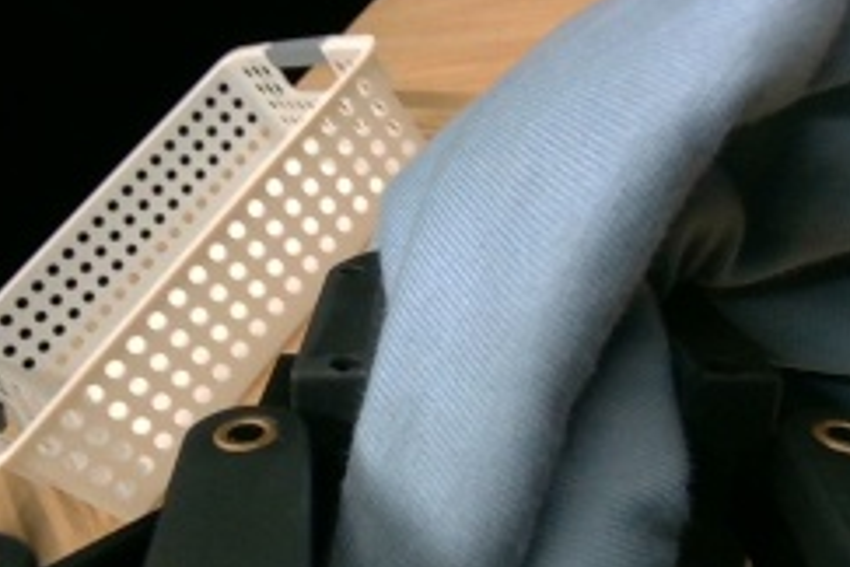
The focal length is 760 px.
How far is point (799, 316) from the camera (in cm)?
11.2
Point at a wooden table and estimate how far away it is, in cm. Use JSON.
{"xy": [487, 19], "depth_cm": 55.2}
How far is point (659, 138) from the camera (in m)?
0.06
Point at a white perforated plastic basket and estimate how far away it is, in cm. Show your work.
Position in the image: (187, 281)
Opposite edges: (10, 470), (379, 72)
Size in pixels = √((379 - 10)² + (470 - 72)²) = 543 px
Actual size ≈ 26.9 cm
Depth = focal length × actual size / size in pixels = 760 × 26.9 / 543 = 37.7 cm
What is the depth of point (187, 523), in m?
0.06
